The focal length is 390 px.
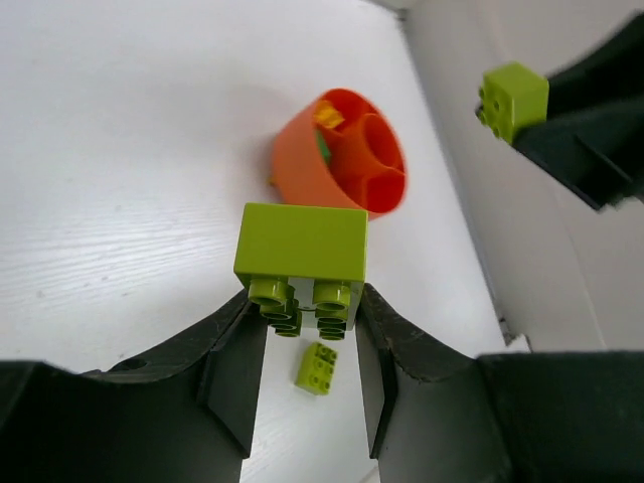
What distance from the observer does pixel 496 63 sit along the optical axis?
2.470ft

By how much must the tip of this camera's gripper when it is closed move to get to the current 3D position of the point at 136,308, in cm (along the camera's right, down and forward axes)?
(-15.0, 3.4, 17.3)

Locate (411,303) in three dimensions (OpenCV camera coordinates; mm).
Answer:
(126, 82, 574)

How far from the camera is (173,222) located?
362 mm

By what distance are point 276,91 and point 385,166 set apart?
0.622 feet

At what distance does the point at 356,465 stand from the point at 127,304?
0.301 metres

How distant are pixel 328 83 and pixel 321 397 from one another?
431 mm

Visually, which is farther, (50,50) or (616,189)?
(50,50)

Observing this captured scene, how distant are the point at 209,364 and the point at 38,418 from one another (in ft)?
0.137

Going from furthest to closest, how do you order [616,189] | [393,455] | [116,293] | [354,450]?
[354,450], [116,293], [616,189], [393,455]

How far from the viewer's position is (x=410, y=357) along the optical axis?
77 mm

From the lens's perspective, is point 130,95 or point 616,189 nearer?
point 616,189

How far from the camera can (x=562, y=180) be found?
0.227m

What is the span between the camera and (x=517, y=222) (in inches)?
30.37

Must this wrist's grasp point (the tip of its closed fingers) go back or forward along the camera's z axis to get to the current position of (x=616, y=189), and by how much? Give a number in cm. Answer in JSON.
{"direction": "forward", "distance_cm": 8.1}

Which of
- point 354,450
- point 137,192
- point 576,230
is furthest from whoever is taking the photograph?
point 576,230

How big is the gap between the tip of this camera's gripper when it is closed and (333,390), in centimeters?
32.4

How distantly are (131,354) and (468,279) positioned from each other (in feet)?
1.876

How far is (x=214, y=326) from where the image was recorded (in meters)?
0.099

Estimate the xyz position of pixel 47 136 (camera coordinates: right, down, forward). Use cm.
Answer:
(-22.1, -8.8, 31.0)

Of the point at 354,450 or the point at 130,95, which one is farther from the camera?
the point at 354,450

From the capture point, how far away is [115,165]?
340 mm

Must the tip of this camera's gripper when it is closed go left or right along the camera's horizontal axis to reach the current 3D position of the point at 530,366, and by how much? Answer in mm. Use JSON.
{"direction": "right", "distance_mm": 23}

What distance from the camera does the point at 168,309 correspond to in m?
0.340

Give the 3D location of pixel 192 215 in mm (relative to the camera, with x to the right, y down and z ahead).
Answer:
(-127, -30, 377)

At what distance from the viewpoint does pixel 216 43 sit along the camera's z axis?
0.451 metres

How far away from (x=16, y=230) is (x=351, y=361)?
13.72 inches
